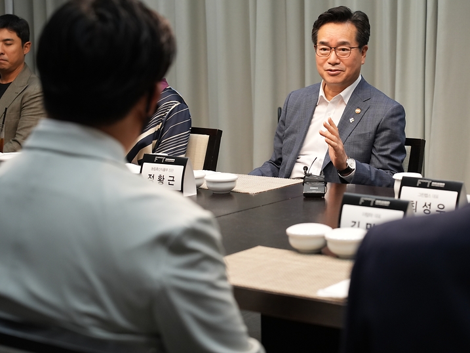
nearest to cam (the black microphone|the white name plate at pixel [370, 210]) ... white name plate
the white name plate at pixel [370, 210] long side (feet) ... 0.5
the black microphone width estimate (feet) ... 0.2
the white ceramic bowl at pixel [307, 237] distance from lens (feet) ... 7.3
the white ceramic bowl at pixel [307, 237] major axis length (feet) ... 0.3
